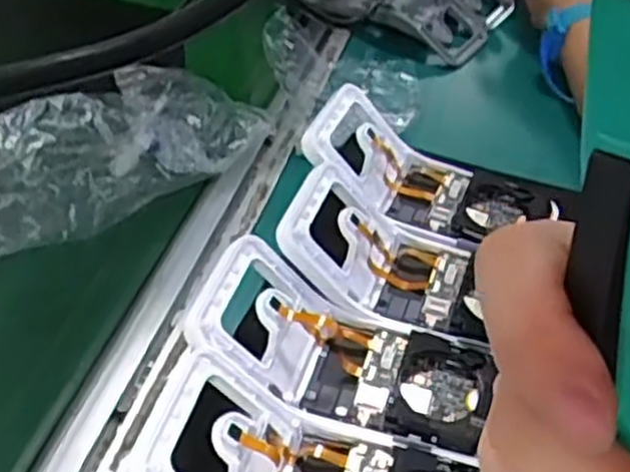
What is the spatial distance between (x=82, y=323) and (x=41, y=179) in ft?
0.323

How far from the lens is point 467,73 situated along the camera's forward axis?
2.352 ft

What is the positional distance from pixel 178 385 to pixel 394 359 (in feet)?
0.403

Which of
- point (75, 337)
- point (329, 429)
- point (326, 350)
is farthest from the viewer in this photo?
point (75, 337)

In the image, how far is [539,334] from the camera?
0.131 metres

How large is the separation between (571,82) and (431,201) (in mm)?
233

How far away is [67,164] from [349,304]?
216 mm

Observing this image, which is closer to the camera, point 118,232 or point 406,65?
point 118,232

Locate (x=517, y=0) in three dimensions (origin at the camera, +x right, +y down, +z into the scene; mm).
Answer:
(205, -239, 803)

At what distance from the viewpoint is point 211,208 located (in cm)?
56.3

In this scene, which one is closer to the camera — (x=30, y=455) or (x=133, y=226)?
(x=30, y=455)

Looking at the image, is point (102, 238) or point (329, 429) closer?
point (329, 429)

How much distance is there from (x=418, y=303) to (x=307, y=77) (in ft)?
0.840

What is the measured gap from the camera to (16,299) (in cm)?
51.9

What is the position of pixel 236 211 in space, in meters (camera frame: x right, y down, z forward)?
(-0.053, -0.016, 0.566)

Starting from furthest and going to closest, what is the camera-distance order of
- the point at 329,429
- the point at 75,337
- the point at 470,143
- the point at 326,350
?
the point at 470,143 > the point at 75,337 > the point at 326,350 > the point at 329,429

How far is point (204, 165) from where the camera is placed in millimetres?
580

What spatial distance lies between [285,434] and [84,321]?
182 mm

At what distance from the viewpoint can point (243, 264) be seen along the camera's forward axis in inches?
17.00

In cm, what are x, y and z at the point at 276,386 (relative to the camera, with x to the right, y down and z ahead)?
(-1.9, 7.8, 41.1)

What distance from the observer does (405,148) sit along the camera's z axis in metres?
0.570

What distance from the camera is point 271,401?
0.397 m

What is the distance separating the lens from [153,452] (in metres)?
0.340
